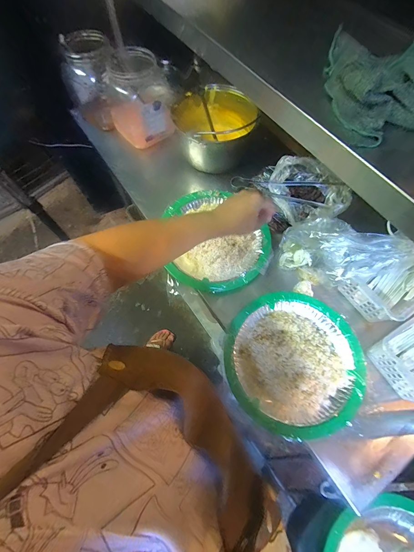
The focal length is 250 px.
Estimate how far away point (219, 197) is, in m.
0.564
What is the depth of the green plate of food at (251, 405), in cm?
47.8
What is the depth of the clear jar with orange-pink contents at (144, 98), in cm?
67.3
